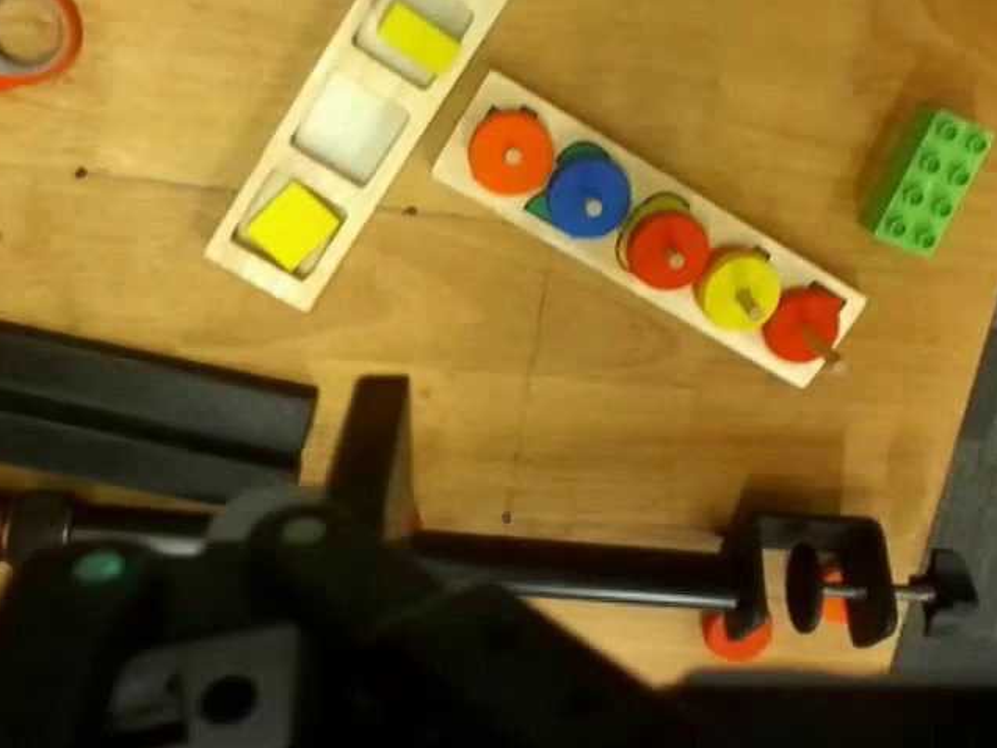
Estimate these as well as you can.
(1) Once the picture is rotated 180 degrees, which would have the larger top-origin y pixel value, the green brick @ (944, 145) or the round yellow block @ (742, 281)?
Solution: The green brick.
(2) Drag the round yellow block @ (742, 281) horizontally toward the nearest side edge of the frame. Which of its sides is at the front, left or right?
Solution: Right.
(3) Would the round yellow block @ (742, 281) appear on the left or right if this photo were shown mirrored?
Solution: Left.
